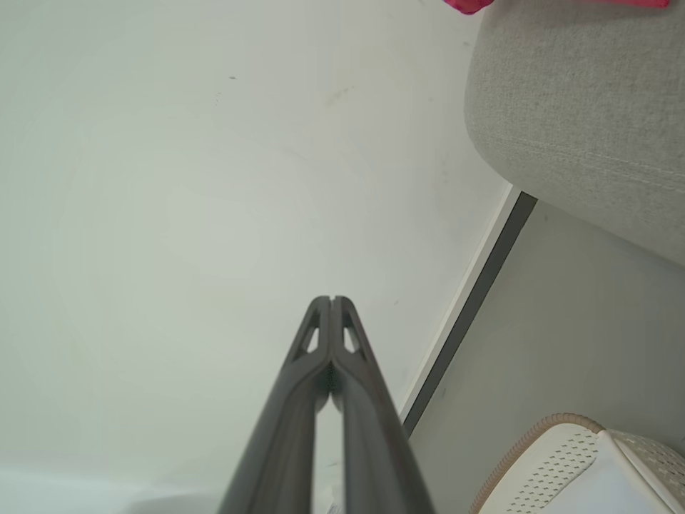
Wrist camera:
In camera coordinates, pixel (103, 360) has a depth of 72 cm.
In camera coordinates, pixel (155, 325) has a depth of 71 cm.
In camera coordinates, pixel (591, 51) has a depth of 21 cm.
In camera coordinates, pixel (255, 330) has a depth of 74 cm.
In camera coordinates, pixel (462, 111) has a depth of 62 cm.
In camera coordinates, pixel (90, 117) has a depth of 55 cm.
